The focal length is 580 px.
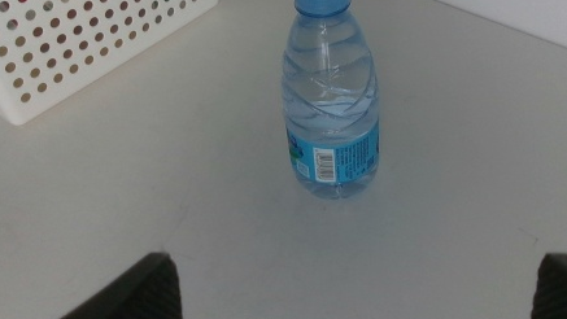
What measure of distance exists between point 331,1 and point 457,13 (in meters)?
0.309

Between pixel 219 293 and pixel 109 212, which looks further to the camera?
pixel 109 212

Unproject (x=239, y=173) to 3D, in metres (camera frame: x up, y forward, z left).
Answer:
(-0.011, 0.465, 0.035)

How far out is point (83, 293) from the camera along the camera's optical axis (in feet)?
1.296

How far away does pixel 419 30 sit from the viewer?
0.576m

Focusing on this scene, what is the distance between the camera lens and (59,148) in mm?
503

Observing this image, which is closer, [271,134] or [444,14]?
[271,134]

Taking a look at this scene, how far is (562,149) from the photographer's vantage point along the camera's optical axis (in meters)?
0.444

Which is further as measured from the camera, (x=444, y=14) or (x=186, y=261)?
(x=444, y=14)

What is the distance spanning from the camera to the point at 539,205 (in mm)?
409

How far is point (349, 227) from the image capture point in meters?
0.416

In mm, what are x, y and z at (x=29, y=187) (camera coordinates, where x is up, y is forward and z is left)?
(-21, 472, 197)

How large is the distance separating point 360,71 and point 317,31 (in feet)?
0.135

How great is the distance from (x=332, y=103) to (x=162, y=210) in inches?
6.41

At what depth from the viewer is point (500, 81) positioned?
0.510 m

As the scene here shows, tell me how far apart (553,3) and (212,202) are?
0.336 metres

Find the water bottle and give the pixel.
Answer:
(332, 88)

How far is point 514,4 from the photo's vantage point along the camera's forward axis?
20.43 inches
